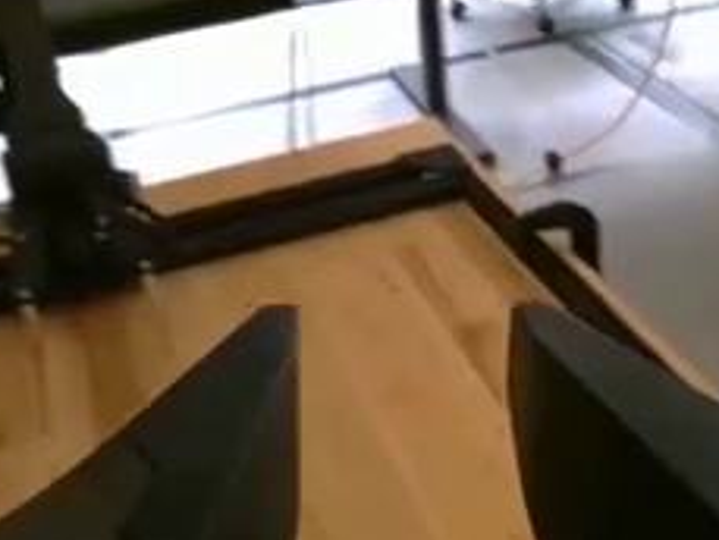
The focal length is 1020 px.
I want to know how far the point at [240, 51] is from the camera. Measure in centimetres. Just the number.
382

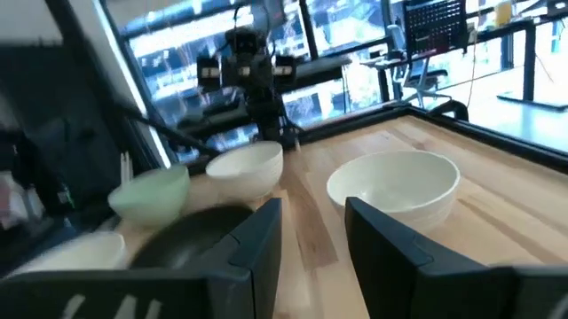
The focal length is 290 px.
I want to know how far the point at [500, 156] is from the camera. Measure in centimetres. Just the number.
46

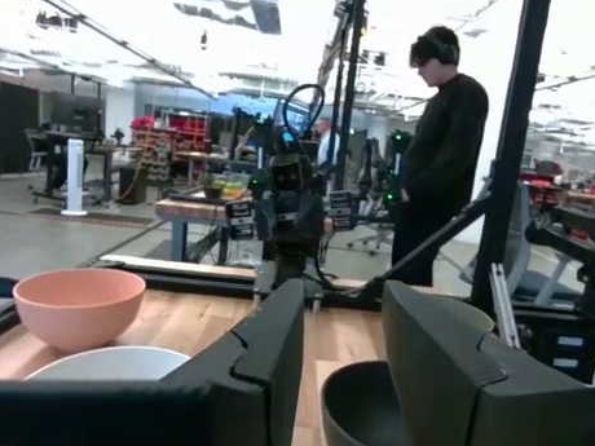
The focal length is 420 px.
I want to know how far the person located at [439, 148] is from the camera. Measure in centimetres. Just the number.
156

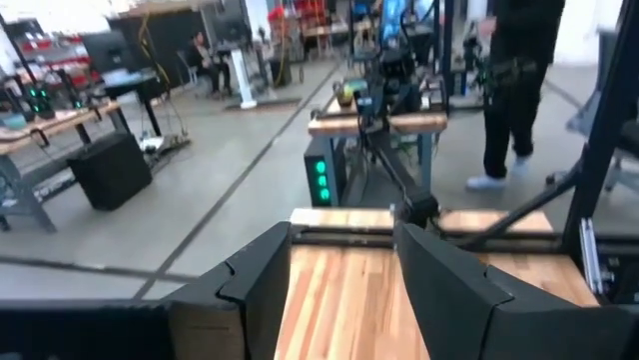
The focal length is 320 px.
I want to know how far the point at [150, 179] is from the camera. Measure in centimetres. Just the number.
361

